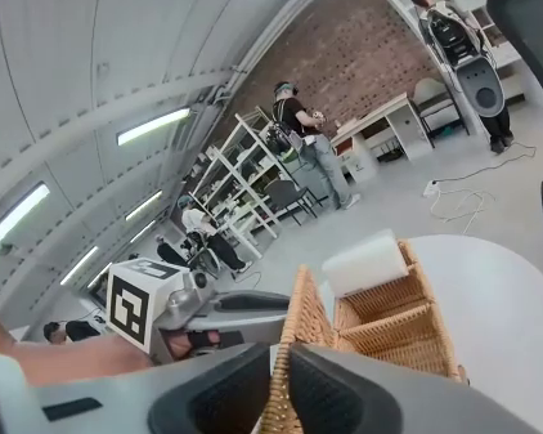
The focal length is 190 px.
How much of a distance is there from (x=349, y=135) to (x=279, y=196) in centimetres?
133.9

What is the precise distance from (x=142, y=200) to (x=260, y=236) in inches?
170.31

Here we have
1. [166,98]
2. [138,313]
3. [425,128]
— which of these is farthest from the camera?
[166,98]

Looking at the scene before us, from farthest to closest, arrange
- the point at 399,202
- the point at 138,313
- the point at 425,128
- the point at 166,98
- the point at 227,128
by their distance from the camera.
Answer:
the point at 227,128
the point at 166,98
the point at 425,128
the point at 399,202
the point at 138,313

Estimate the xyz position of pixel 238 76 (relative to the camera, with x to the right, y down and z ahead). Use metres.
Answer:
(-0.579, -2.495, 3.128)

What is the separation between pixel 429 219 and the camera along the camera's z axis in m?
1.256

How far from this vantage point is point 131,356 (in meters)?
0.141

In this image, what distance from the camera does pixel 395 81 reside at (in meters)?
2.270

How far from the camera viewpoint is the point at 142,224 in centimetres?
580.6

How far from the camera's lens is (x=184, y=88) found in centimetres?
277.4

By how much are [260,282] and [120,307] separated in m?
2.453

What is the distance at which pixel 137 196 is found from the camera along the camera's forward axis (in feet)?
17.525

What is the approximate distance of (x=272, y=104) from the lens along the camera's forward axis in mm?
3533

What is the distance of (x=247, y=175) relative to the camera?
173.56 inches

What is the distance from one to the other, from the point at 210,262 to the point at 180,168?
4.115 metres

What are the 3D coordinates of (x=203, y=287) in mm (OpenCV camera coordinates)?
(-75, 77, 199)

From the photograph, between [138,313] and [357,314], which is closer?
[138,313]

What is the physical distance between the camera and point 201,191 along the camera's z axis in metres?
5.718

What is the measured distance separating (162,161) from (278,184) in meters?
3.369

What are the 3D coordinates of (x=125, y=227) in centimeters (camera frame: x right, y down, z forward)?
(-467.7, 20.4, 544.1)

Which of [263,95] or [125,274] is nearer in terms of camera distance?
[125,274]

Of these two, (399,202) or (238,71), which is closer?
(399,202)

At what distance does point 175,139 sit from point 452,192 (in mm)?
4900
